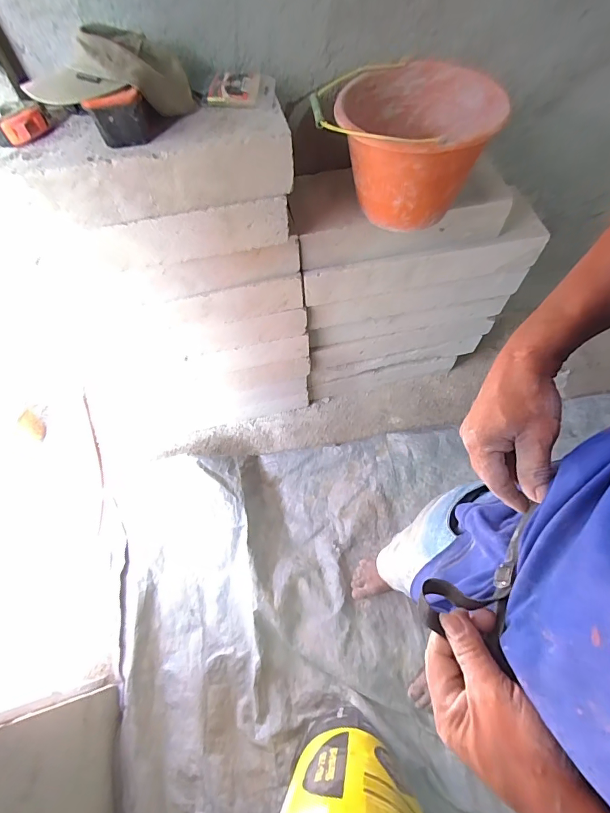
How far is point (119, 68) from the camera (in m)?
0.539
